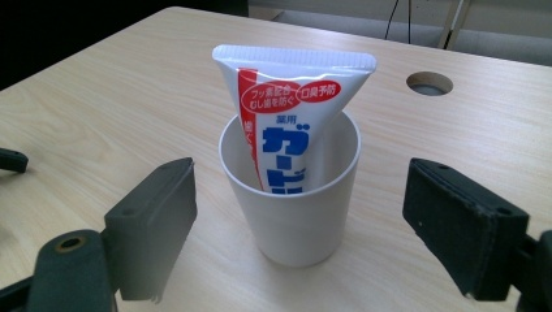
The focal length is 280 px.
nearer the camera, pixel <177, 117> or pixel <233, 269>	pixel <233, 269>
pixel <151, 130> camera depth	32.7cm
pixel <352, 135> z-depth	15.6cm
